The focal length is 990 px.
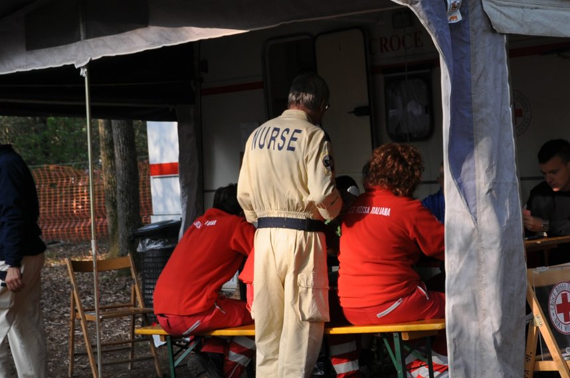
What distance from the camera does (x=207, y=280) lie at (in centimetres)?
610

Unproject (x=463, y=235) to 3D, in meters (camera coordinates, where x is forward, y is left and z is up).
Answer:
(4.29, -0.78, -0.21)

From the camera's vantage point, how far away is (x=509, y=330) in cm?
427

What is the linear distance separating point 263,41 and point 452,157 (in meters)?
4.03

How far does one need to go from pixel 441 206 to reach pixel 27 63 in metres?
2.70

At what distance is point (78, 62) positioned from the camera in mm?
5860

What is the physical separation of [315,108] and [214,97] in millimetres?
3103

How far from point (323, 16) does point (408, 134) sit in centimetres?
258

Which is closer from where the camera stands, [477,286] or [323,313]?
[477,286]

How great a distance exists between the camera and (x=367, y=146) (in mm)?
7505

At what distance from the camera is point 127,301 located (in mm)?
11597

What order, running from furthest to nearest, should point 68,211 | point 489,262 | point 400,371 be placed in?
point 68,211 → point 400,371 → point 489,262

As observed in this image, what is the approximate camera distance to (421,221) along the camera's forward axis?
5330 mm

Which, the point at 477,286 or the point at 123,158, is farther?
the point at 123,158

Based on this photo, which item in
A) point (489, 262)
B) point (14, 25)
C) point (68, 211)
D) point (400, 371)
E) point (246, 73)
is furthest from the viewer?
point (68, 211)

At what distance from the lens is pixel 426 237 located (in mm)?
5314

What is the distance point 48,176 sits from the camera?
72.3ft

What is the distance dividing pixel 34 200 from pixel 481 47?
132 inches

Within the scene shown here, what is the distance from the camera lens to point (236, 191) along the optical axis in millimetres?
6212

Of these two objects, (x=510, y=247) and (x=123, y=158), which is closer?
(x=510, y=247)

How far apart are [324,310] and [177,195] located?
5.63 metres

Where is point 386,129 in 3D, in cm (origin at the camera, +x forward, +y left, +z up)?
(741, -77, 45)

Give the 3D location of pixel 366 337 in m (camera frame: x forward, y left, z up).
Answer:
(6.52, -0.54, -0.98)
